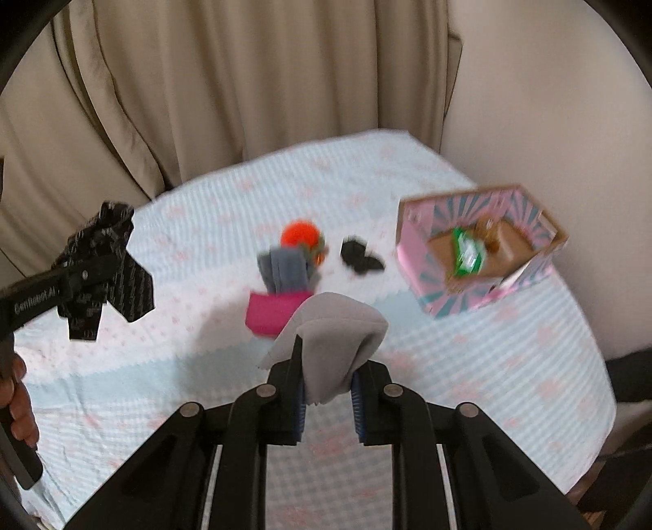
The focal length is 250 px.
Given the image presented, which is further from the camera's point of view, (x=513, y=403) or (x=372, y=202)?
(x=372, y=202)

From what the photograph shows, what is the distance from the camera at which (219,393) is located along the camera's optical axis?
1.119 ft

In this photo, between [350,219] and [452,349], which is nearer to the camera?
[452,349]

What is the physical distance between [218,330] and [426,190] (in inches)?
22.28

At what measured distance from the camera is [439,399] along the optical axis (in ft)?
0.982

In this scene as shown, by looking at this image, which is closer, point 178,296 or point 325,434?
point 325,434

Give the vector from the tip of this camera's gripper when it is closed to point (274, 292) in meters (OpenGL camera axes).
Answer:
(-0.080, 0.018, -0.260)

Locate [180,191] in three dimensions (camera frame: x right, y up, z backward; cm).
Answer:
(-42.4, 26.3, -61.2)

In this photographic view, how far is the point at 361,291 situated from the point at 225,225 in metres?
0.367

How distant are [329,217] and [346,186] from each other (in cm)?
11.7

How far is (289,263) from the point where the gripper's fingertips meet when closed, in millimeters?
270

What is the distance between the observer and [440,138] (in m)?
0.816

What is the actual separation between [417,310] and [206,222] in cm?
52.5

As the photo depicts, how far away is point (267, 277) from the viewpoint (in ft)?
1.293

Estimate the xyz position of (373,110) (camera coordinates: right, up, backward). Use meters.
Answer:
(0.182, 0.619, -0.743)

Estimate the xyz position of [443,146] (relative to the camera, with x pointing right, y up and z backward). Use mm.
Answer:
(489, 548, -828)

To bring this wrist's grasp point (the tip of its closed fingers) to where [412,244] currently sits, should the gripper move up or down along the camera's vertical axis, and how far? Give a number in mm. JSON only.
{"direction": "up", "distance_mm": 94}

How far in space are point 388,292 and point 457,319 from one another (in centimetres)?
12.7

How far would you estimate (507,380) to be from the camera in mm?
288

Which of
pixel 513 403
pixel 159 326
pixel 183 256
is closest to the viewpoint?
pixel 513 403

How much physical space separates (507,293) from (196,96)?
91.3cm

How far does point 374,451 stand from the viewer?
0.893 feet

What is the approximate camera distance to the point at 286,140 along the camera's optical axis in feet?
2.554

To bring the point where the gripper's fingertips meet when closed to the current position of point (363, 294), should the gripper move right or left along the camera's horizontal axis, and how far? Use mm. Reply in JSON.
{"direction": "right", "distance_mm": 66}

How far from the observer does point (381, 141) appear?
662 mm

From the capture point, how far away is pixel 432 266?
0.330 m

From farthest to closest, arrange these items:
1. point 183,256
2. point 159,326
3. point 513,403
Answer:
point 183,256 → point 159,326 → point 513,403
